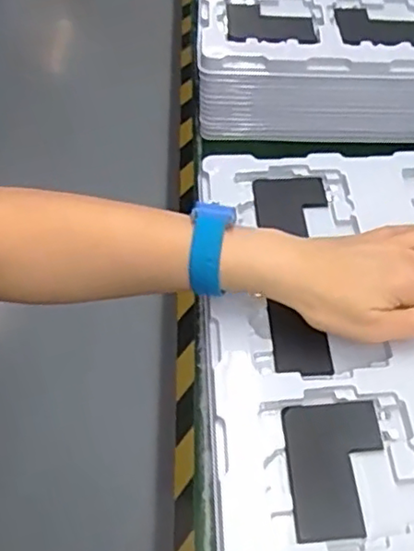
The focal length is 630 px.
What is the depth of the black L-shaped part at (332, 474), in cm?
36.4
